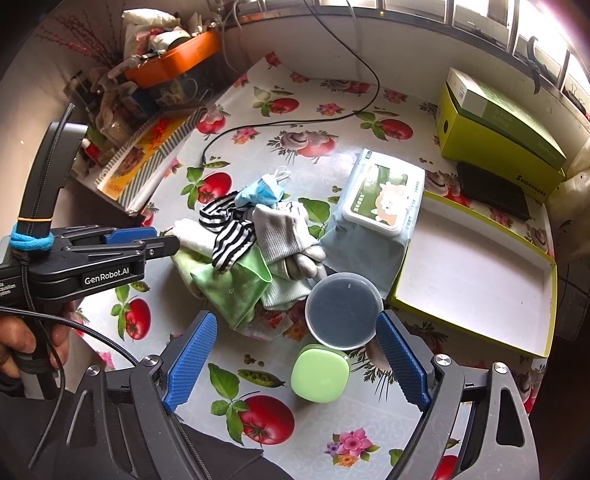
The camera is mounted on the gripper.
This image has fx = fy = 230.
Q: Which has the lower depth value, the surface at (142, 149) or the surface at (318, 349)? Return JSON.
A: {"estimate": "surface at (318, 349)"}
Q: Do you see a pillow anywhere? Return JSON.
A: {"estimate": false}
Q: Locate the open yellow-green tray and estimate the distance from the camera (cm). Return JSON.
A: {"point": [472, 273], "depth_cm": 23.1}
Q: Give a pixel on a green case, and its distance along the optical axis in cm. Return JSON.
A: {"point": [320, 373], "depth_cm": 17.3}
